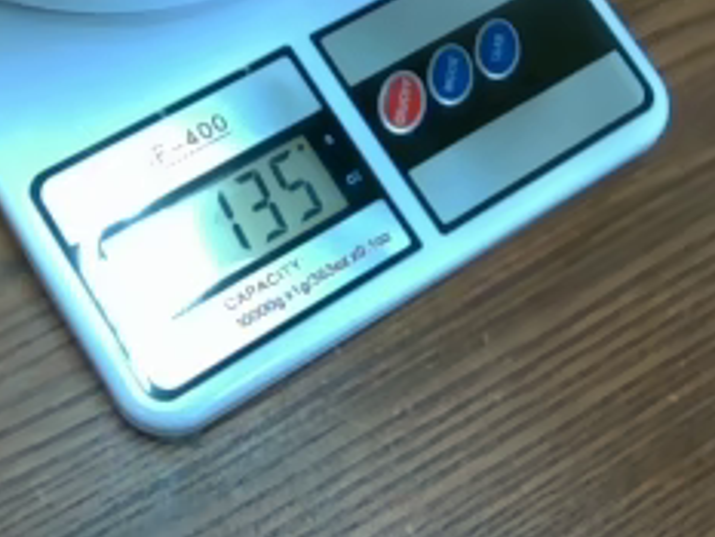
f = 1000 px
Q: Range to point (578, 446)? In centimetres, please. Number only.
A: 22.9
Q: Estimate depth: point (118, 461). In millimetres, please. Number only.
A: 211
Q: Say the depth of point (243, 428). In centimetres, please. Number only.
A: 21.8
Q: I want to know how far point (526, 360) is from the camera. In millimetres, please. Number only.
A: 234
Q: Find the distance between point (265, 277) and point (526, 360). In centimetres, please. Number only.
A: 6.5
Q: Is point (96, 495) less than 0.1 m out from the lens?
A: no
